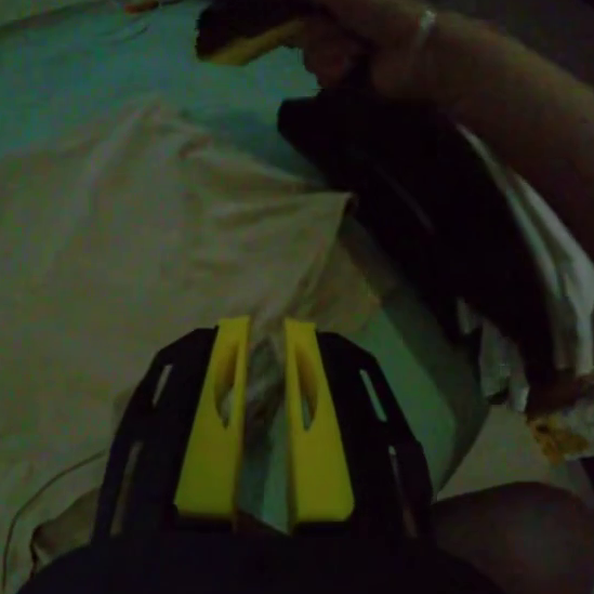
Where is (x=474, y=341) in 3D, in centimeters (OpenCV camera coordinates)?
(31.7, 6.9, 49.1)

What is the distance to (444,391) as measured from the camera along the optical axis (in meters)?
0.46

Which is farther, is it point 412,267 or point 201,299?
point 412,267

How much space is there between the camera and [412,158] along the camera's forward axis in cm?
41.8

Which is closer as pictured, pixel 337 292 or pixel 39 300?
pixel 39 300

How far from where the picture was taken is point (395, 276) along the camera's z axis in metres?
0.52

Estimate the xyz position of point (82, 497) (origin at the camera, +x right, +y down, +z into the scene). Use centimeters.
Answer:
(-21.5, 19.6, 21.2)

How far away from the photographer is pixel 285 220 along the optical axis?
1.522ft

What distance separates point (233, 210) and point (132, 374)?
0.27m

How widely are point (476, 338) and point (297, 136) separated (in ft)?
1.60

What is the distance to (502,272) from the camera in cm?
40.6

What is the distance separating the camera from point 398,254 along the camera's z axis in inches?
20.05

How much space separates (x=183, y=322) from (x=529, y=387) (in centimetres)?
59.8

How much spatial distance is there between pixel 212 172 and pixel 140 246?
0.19m

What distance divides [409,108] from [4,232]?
1.960ft

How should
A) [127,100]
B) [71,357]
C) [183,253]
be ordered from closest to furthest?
[71,357], [183,253], [127,100]

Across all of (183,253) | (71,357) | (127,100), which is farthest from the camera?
(127,100)

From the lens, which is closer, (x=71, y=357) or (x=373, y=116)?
(x=71, y=357)

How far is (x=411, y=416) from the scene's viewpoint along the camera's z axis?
413mm

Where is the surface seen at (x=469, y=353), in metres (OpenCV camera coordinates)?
(0.316, 0.093, 0.504)

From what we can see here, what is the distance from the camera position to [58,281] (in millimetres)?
304

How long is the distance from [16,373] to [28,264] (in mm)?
146

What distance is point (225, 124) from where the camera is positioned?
558 millimetres
